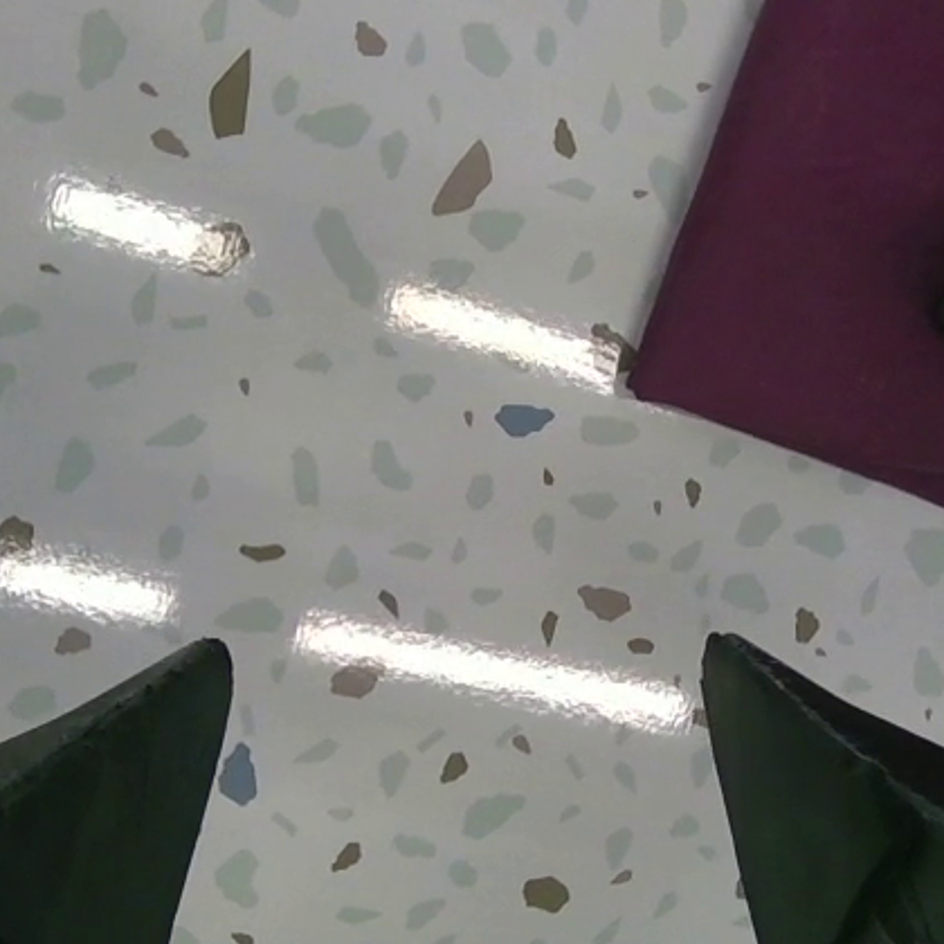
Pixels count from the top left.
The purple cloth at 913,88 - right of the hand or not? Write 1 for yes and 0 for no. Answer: 1
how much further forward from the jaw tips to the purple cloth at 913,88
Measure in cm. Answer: 21.4 cm
